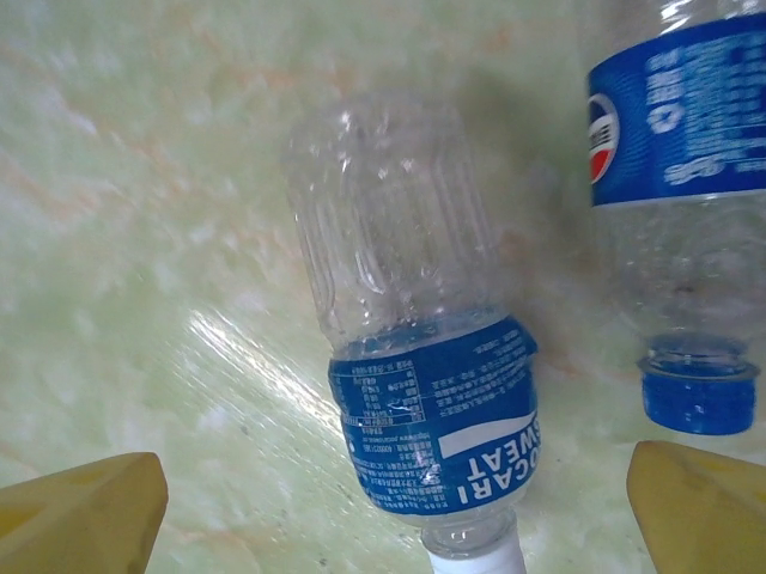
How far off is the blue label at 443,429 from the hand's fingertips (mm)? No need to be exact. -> 35 mm
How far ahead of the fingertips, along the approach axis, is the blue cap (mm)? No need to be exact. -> 42 mm
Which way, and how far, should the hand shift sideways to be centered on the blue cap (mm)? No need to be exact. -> 88 mm right
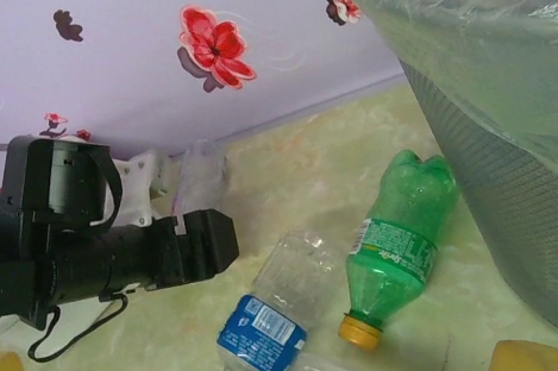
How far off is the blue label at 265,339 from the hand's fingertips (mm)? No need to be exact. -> 274 mm
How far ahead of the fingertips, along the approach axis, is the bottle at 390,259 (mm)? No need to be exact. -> 220 mm
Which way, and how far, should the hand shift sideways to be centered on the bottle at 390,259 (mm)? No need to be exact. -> 104 mm right
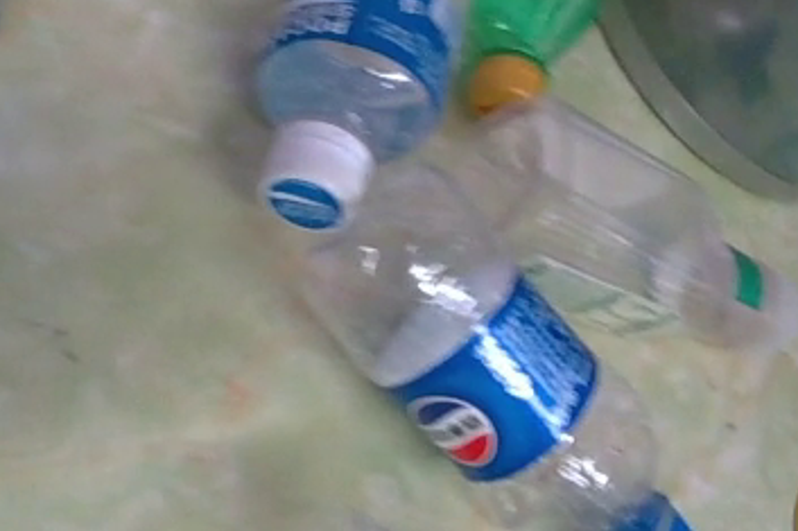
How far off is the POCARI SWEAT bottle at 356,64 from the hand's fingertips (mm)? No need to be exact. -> 189 mm
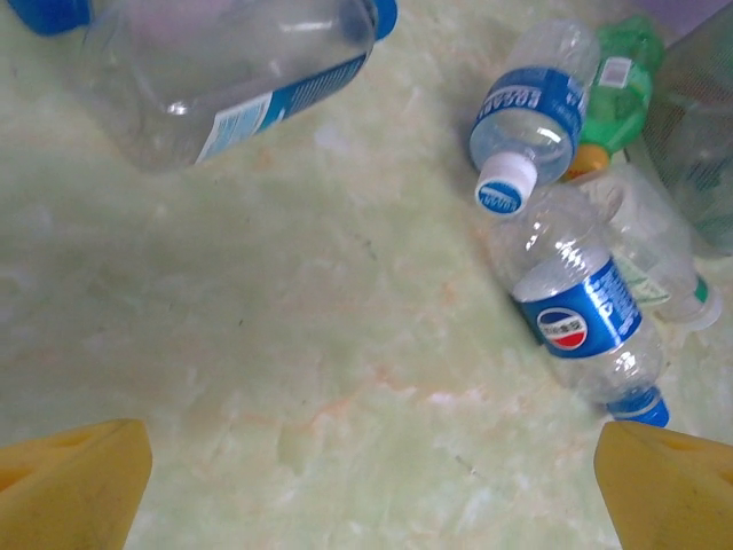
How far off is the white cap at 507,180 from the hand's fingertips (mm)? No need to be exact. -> 184 mm
